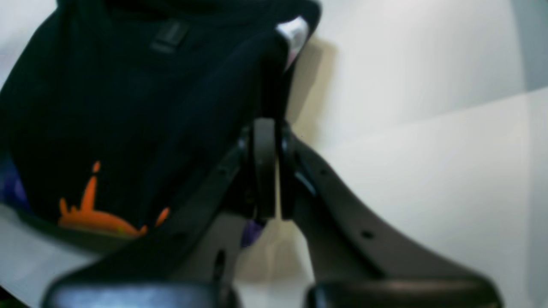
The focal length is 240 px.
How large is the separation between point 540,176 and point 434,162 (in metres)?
0.093

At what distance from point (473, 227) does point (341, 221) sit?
0.196 metres

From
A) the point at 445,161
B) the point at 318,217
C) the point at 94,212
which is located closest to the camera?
the point at 318,217

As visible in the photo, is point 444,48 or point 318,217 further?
point 444,48

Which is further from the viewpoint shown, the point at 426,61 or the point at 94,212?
the point at 426,61

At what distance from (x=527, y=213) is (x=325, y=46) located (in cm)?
22.6

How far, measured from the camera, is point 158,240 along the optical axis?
0.180ft

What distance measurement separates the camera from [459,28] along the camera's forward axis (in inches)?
9.28

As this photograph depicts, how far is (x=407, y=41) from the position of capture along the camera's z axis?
0.757 feet

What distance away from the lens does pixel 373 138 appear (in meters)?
0.205

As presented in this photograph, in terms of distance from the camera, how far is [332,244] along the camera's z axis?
65 millimetres

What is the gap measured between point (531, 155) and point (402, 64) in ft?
0.453

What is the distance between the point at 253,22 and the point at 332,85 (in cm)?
9.2

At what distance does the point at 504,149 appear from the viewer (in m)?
0.204

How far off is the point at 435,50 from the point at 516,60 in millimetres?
82

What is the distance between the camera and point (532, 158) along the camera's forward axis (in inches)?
8.00

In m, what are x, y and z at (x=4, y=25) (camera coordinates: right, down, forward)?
(-0.271, -0.129, 0.228)

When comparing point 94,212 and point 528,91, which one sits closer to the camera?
point 94,212

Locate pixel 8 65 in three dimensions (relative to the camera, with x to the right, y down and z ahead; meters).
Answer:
(-0.252, -0.085, 0.217)

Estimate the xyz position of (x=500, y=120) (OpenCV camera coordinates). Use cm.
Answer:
(20.6, -3.1, 21.1)

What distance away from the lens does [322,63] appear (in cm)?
22.3

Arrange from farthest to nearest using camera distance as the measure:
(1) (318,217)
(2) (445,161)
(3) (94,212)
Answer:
1. (2) (445,161)
2. (3) (94,212)
3. (1) (318,217)

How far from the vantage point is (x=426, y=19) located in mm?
237
